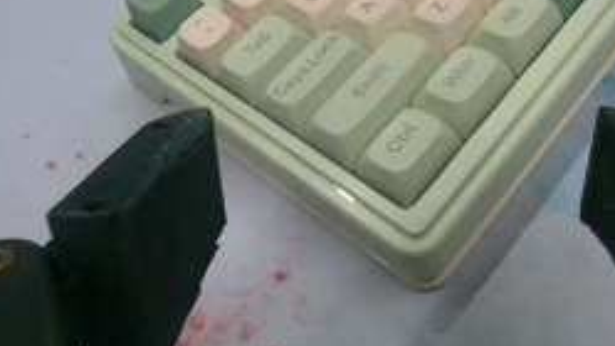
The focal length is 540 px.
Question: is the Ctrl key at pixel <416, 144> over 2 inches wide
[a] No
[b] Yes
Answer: [a]

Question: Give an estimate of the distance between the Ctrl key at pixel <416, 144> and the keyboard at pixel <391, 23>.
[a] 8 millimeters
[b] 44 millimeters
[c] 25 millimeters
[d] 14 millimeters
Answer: [b]

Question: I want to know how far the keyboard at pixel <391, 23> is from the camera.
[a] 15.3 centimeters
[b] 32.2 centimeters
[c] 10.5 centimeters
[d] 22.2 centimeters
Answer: [a]

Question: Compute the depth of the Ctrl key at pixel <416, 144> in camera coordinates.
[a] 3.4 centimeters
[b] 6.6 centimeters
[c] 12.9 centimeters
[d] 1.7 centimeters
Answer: [c]

